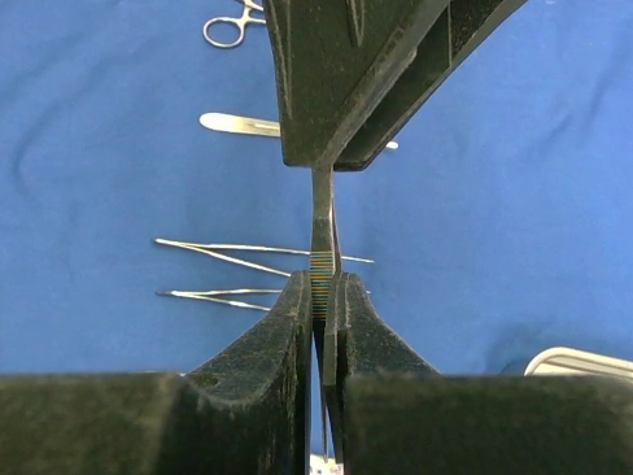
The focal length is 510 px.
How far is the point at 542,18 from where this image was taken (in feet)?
1.35

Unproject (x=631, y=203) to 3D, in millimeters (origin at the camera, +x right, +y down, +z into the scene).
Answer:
(249, -27, 387)

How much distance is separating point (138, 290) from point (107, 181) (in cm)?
7.3

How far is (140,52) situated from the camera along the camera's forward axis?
1.156 feet

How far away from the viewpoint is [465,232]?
1.179ft

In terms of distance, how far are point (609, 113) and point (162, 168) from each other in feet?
1.15

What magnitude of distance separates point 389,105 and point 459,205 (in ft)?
0.77

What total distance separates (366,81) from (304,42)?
0.02 metres

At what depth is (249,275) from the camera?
1.075 ft

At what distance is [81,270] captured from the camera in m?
0.32

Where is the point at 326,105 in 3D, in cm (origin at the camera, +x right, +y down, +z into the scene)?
(0.3, -3.4, 13.3)

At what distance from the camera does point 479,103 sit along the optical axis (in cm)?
38.4

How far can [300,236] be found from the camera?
13.29 inches

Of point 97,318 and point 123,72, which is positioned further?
point 123,72

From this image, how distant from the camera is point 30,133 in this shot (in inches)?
12.99

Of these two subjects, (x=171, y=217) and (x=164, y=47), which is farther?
(x=164, y=47)

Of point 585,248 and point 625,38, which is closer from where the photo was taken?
point 585,248

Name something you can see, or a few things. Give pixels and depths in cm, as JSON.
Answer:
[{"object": "slim steel instrument", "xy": [323, 212], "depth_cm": 14.7}]
